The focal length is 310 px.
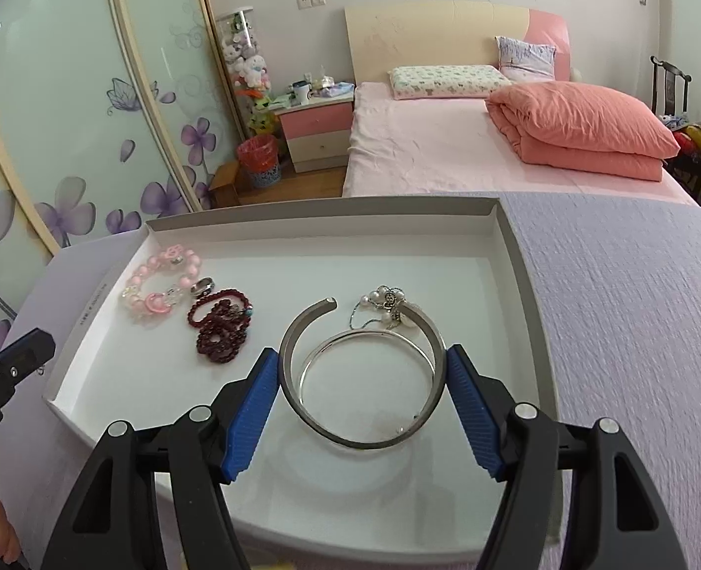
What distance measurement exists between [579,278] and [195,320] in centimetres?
27.9

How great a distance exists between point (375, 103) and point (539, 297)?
1496 millimetres

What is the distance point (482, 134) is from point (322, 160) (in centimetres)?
107.1

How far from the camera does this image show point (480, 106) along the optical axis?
118.0cm

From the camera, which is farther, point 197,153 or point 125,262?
point 197,153

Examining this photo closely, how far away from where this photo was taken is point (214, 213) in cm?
24.5

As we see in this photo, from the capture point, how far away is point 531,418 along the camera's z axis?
65 mm

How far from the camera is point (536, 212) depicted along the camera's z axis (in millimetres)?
225

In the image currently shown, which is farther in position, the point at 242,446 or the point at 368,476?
the point at 368,476

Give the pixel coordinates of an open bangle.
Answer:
[358,377]

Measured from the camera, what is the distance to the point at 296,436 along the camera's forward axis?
0.142m

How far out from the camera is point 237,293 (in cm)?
20.9

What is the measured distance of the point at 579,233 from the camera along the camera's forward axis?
200mm

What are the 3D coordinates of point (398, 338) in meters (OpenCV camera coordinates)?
(0.027, 0.030, 0.170)

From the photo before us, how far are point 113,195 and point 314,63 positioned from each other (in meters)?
1.458

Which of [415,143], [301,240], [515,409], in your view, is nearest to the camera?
[515,409]

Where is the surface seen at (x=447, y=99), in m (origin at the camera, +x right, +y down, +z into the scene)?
(0.476, -0.919, 1.269)

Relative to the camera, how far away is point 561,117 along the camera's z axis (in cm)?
65.9
